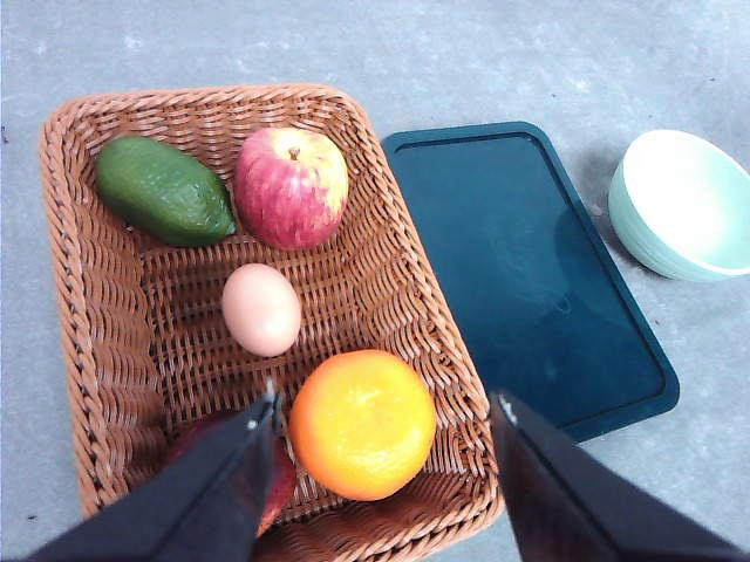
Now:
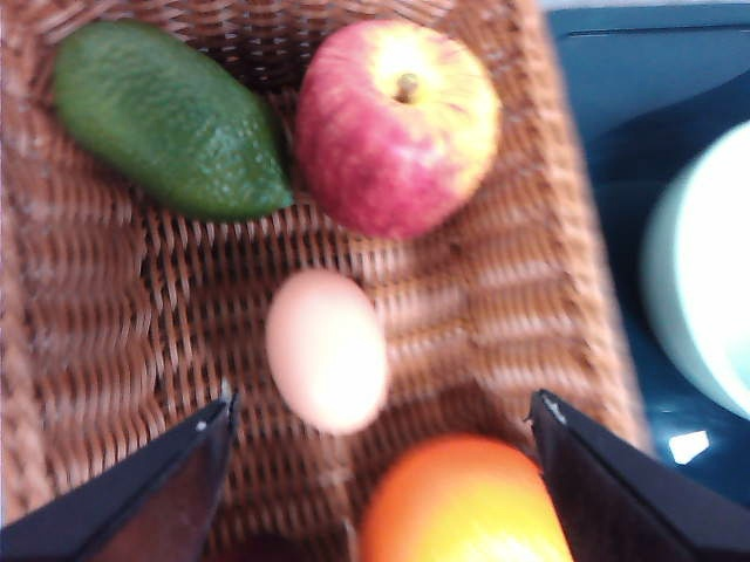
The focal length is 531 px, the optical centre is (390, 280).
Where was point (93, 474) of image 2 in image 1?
[113, 376]
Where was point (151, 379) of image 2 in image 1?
[147, 346]
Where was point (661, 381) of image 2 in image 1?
[502, 341]
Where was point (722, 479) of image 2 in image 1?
[561, 405]
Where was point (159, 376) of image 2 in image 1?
[152, 344]
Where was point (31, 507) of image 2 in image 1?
[79, 374]
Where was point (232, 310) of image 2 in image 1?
[200, 305]
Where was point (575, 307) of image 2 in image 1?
[410, 264]
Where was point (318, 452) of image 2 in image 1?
[261, 390]
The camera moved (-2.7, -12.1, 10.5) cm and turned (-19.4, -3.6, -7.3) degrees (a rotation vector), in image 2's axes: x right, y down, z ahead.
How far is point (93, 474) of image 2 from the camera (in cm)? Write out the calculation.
Match in image 1: (113, 376)
Lens distortion: small
Corrected for the turn = (113, 376) rotated by (19.4, 3.6, 7.3) degrees = (154, 161)
Parallax in y = 161 − 474 = -313 px
Pixels from centre = 161 − 280 = -119 px
Depth = (focal length × move down − pixels from centre × move ahead) / parallax = (531 × (-12.1) − (-119) × 10.5) / (-313) = (-6425.1 − (-1249.5)) / (-313) = -5175.6 / (-313) = 16.5 cm
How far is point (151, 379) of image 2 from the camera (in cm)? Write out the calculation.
Match in image 1: (147, 346)
Lens distortion: small
Corrected for the turn = (147, 346) rotated by (19.4, 3.6, 7.3) degrees = (186, 135)
Parallax in y = 135 − 379 = -244 px
Pixels from centre = 135 − 280 = -145 px
Depth = (focal length × move down − pixels from centre × move ahead) / parallax = (531 × (-12.1) − (-145) × 10.5) / (-244) = (-6425.1 − (-1522.5)) / (-244) = -4902.6 / (-244) = 20.1 cm
